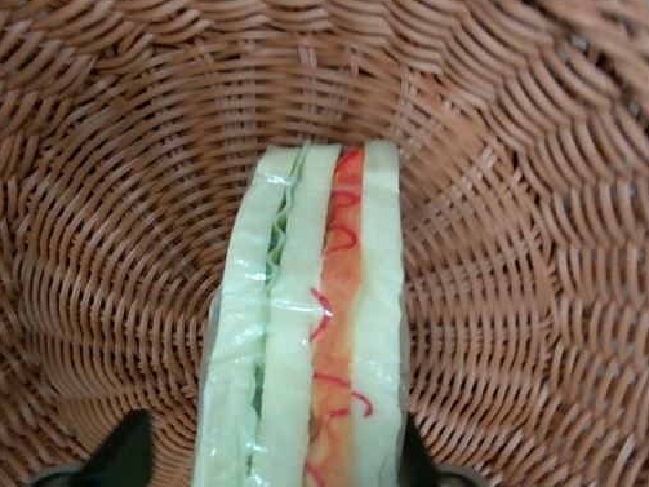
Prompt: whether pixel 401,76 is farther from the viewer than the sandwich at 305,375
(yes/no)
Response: Yes.

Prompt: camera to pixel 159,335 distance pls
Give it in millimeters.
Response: 205

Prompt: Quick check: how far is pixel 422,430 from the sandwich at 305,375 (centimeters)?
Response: 10.8

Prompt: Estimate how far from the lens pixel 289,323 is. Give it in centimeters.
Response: 13.0

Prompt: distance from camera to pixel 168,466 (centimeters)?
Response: 22.0

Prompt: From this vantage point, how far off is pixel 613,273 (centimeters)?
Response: 17.0

